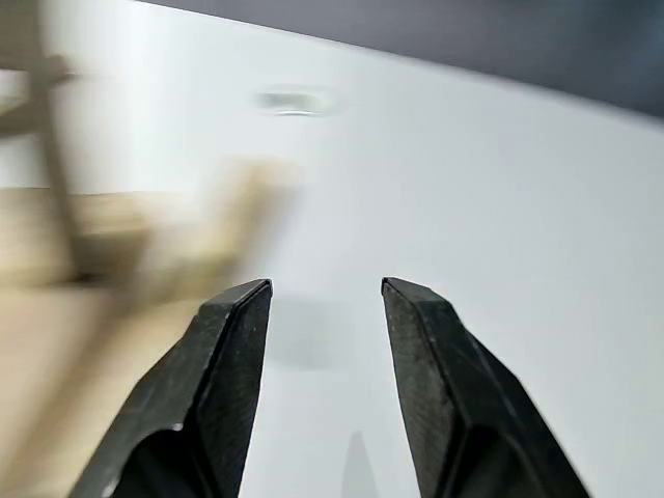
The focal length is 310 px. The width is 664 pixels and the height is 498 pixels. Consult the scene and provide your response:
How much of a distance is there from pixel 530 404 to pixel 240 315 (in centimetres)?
6.0

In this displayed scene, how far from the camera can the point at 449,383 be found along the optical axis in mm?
58

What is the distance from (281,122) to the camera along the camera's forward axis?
0.286 metres

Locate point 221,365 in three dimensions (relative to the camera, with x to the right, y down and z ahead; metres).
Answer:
(-0.021, 0.019, 0.061)

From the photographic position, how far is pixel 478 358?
6.2 cm

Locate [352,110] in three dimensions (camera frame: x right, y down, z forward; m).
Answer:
(0.022, -0.154, 0.306)

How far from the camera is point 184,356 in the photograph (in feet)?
0.201

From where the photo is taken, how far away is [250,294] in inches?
3.19

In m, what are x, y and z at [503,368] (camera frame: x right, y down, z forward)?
(0.034, 0.019, 0.061)

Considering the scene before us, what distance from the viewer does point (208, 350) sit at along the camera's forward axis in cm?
6.2

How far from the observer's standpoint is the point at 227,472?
0.205 ft

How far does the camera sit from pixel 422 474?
0.067 m

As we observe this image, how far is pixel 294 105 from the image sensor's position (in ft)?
0.991
